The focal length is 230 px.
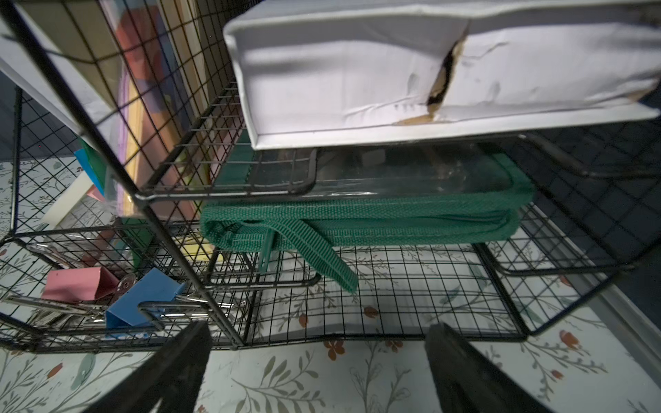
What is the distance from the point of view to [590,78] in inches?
3.46

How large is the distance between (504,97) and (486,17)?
0.096 ft

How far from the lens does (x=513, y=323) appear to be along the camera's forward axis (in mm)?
178

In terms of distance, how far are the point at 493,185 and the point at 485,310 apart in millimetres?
120

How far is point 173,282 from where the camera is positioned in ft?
0.66

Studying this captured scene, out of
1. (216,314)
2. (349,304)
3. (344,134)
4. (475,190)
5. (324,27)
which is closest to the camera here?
(324,27)

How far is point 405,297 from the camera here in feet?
0.65

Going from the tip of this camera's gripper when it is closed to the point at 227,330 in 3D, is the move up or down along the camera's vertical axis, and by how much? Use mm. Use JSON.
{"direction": "down", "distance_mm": 29}

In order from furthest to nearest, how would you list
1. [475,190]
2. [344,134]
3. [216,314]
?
[216,314] > [475,190] > [344,134]

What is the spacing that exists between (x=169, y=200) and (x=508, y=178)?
0.16 m

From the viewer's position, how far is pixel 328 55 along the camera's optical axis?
80 millimetres

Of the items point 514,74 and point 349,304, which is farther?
point 349,304

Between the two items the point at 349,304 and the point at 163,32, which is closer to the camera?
the point at 163,32

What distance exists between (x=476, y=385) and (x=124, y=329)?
0.22 m

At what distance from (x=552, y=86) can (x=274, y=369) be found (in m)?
0.21

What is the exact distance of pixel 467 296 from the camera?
19.6 centimetres

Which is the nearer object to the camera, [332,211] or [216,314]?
[332,211]

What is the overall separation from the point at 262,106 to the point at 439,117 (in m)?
0.07

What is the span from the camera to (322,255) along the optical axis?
116 millimetres

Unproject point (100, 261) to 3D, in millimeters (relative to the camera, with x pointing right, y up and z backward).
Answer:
(-195, -49, -205)

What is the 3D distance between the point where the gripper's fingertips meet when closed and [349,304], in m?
0.11

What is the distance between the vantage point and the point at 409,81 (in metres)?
0.09

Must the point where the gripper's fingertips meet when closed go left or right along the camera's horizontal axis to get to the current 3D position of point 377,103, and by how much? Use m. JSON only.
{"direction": "right", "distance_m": 0.022}

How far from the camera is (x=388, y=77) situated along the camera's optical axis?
0.289 feet

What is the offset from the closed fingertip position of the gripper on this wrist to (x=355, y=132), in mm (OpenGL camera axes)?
(14, 78, -3)

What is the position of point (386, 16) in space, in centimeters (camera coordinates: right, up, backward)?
(2.1, 5.6, -7.4)

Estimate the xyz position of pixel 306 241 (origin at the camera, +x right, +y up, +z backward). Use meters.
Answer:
(-0.007, -0.018, -0.115)
